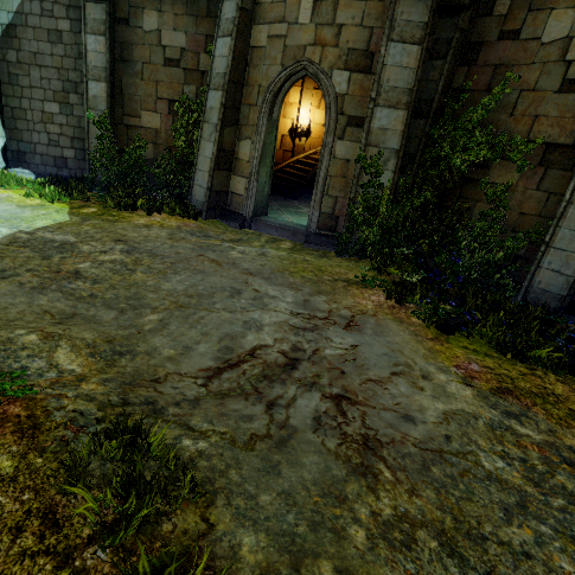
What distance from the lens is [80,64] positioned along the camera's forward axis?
36.3 feet

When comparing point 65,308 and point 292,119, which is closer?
point 65,308

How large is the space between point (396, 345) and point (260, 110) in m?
6.99

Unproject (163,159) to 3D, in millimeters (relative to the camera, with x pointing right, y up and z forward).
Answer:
(-3864, 3927, 11546)

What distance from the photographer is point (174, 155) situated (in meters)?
11.7

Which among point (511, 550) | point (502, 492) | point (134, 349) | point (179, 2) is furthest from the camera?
point (179, 2)

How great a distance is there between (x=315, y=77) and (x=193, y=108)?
13.8 ft

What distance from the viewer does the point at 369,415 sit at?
3861 mm

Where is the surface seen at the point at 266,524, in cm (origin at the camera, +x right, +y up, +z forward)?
(-14, -152, 237)

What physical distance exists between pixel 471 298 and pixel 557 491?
408 cm

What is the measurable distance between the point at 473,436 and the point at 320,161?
7086 mm

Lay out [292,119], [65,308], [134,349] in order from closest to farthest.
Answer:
1. [134,349]
2. [65,308]
3. [292,119]

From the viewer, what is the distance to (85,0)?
10.1 metres

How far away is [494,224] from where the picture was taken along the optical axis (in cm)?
834

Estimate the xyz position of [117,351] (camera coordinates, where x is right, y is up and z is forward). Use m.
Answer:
(-1.90, -0.71, 4.08)

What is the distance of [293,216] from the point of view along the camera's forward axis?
12.5 m

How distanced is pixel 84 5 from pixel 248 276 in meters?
9.50

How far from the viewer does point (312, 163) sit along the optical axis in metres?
16.2

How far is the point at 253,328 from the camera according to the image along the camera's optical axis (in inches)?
201

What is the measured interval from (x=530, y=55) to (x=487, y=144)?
1628 mm

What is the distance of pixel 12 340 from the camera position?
11.7 feet

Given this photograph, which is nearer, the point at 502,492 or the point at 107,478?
the point at 107,478

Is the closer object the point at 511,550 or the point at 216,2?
the point at 511,550
